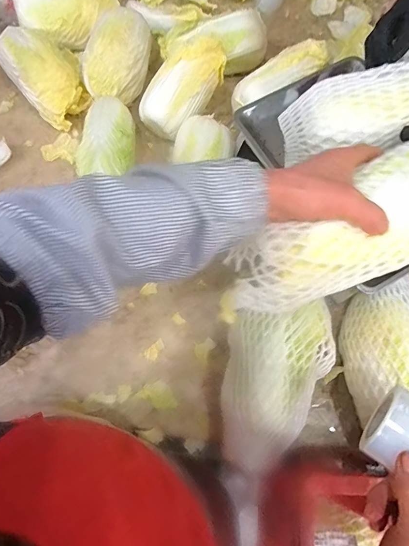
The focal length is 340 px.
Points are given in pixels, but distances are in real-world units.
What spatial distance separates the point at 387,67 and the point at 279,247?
25.6 cm

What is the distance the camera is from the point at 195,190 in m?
0.294

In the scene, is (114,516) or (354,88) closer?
(114,516)

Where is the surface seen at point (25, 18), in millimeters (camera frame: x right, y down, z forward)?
(-323, -456, 635)

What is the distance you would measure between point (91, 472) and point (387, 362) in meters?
0.354

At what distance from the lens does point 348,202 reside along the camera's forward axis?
0.296 metres

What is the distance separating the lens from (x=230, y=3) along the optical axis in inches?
29.76

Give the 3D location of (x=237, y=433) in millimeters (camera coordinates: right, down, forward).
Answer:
(41, 198, 405)

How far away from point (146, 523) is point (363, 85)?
0.474m

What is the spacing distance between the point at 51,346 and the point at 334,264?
423mm

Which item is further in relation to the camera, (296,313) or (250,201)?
(296,313)

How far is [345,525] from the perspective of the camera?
1.486ft

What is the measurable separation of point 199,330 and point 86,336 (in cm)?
17.5

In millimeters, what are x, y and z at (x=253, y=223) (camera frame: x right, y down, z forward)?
(44, -43, 305)

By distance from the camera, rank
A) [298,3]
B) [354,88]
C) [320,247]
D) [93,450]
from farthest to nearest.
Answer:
1. [298,3]
2. [354,88]
3. [320,247]
4. [93,450]

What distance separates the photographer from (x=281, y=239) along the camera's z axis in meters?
0.318

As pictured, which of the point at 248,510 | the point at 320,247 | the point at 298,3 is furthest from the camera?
the point at 248,510

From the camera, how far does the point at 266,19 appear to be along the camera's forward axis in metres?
0.740

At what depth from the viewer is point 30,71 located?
0.598m

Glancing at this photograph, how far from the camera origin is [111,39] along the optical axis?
59.5cm

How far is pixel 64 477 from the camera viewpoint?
218 millimetres

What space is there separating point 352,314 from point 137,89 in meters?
0.538

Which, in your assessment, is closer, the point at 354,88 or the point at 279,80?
the point at 354,88
